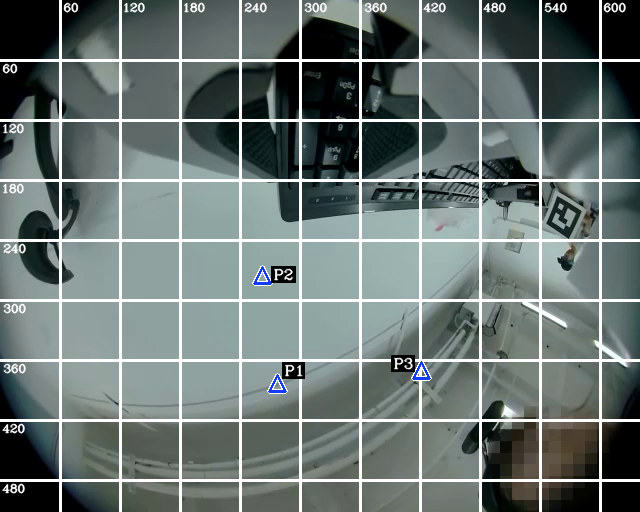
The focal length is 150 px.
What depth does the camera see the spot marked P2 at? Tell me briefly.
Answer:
Somewhere near 21.9 inches.
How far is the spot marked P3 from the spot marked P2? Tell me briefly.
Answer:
Roughly 74.0 inches.
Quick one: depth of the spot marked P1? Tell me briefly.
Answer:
Roughly 31.6 inches.
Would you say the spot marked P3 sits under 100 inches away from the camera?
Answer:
yes
